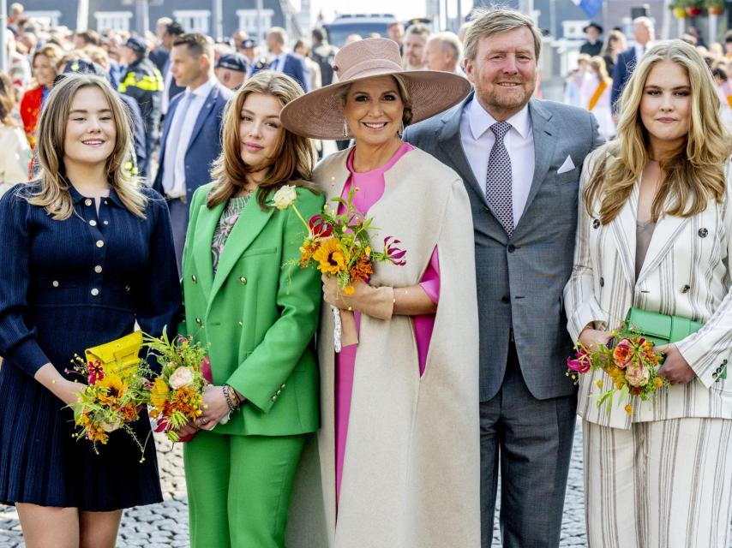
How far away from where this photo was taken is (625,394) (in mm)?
3900

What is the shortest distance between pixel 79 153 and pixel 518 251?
174cm

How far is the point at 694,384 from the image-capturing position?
3932 millimetres

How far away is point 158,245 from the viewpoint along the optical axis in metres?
4.26

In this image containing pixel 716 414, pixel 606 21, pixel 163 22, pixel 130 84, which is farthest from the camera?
pixel 606 21

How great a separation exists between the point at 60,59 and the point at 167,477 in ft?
17.5

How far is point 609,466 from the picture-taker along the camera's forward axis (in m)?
4.11

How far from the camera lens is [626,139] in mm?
4125

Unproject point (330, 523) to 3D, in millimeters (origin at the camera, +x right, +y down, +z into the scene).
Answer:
(-137, 962, 4152)

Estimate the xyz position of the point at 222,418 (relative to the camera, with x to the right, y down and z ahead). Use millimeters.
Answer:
(-528, 531, 3967)

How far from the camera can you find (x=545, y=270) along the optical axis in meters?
4.29

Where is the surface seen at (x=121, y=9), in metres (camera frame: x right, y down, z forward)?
(-12.05, -13.02, 53.09)

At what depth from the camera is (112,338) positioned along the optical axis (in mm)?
4082

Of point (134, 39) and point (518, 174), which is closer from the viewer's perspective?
point (518, 174)

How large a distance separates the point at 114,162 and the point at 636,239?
80.2 inches

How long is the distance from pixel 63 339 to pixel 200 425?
0.62 meters

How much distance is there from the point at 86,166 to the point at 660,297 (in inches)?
88.0

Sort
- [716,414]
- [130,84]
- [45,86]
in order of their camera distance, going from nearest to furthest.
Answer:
[716,414] < [45,86] < [130,84]

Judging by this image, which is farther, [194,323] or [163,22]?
[163,22]

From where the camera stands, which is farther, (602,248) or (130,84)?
(130,84)

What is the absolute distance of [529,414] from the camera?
14.3 ft

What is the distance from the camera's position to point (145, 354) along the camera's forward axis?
4.22 meters

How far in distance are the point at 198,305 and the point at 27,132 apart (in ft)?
20.2
